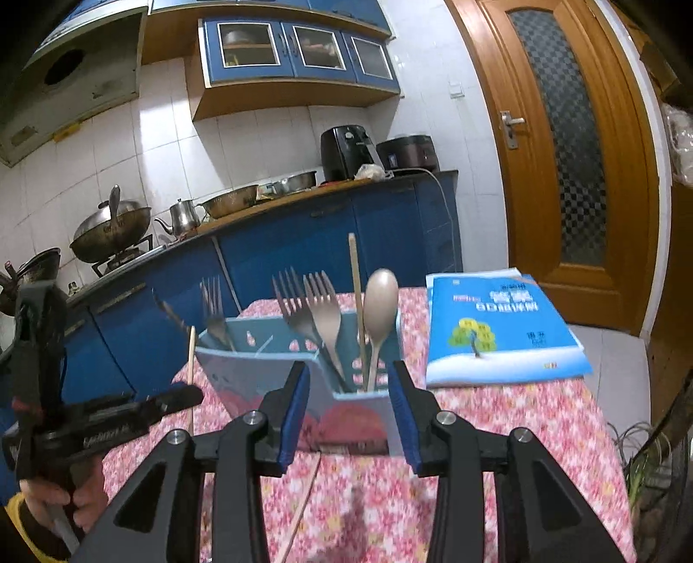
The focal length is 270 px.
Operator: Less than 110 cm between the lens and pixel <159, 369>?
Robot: Yes
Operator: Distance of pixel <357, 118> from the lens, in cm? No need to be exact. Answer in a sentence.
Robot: From the viewpoint of this photo, pixel <357, 118> is 138 cm away.
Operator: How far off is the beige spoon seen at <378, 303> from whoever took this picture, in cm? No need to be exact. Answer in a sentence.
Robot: From the viewpoint of this photo, the beige spoon seen at <378, 303> is 20 cm away.
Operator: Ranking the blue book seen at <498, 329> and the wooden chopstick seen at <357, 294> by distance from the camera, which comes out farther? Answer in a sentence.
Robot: Measured from the camera, the farther of the blue book seen at <498, 329> and the wooden chopstick seen at <357, 294> is the blue book.
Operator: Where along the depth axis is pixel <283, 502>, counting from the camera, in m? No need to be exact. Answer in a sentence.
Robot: Pixel <283, 502> appears at a camera distance of 0.17 m.
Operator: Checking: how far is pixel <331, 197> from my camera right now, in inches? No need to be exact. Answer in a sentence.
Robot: Pixel <331, 197> lies at roughly 32 in from the camera.
